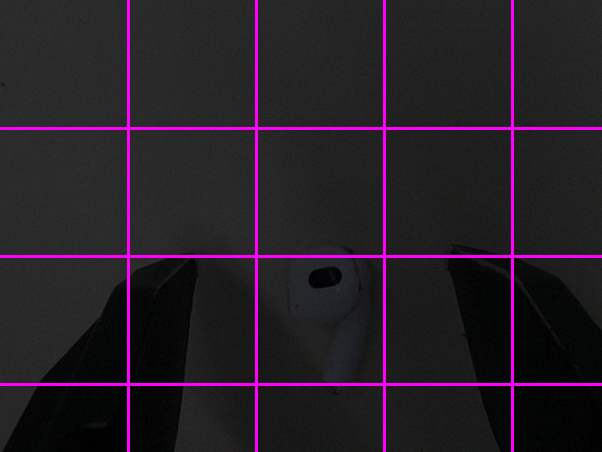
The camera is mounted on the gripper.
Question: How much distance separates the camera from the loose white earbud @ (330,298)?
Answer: 100mm

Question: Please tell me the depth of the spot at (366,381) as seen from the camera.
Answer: 108mm

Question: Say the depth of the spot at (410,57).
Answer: 99mm

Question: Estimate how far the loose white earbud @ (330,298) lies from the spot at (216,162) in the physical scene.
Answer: 37mm

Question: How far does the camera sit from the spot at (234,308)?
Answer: 107mm

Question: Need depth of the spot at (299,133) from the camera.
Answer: 102mm

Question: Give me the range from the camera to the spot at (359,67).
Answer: 100mm

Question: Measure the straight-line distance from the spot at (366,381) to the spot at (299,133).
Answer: 54mm

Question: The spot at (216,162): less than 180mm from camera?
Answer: yes

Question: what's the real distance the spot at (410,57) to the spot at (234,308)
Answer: 63mm

